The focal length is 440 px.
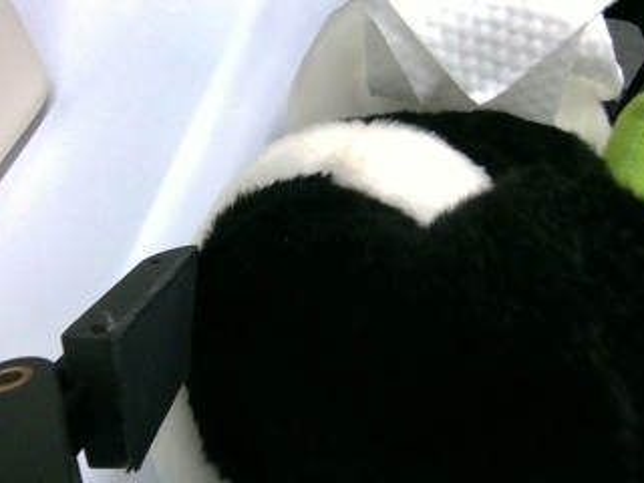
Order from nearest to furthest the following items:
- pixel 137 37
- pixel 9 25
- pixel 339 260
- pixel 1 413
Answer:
pixel 1 413, pixel 339 260, pixel 9 25, pixel 137 37

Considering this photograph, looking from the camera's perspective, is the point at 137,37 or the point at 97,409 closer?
the point at 97,409

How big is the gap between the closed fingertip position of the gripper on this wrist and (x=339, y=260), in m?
0.038

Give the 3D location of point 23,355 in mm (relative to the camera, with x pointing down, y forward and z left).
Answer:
(51, 195, 133)

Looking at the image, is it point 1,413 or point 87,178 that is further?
point 87,178

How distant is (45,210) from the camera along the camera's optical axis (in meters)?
0.232

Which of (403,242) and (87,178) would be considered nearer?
(403,242)

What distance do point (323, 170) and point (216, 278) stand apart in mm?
32

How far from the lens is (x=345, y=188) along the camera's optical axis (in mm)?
88

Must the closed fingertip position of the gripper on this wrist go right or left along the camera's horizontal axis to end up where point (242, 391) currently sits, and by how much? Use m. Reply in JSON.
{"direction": "left", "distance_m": 0.027}

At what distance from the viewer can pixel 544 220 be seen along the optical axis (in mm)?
66

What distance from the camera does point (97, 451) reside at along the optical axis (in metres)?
0.069

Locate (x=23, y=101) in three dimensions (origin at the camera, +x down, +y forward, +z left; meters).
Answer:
(-0.077, 0.241, 0.164)

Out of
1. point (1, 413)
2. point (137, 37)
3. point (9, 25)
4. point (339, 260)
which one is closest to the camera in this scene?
point (1, 413)

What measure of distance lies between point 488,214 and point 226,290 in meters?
0.053

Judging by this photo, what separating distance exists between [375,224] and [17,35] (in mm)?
249

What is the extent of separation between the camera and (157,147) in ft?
0.846

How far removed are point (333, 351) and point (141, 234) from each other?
0.185 meters

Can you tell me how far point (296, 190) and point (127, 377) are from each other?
0.046 metres

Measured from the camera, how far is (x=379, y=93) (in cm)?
15.0

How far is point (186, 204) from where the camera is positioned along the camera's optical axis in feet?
0.789

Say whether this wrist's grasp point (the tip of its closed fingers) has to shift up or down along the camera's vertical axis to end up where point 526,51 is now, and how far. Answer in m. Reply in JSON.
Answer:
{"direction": "up", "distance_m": 0.065}

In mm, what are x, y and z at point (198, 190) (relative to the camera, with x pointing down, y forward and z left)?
(-29, 245, 69)

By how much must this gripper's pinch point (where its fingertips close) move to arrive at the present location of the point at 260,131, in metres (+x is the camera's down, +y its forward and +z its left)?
(-0.075, 0.156, 0.049)

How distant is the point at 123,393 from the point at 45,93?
0.843ft

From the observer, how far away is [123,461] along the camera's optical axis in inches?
2.73

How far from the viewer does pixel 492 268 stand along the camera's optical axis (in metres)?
0.065
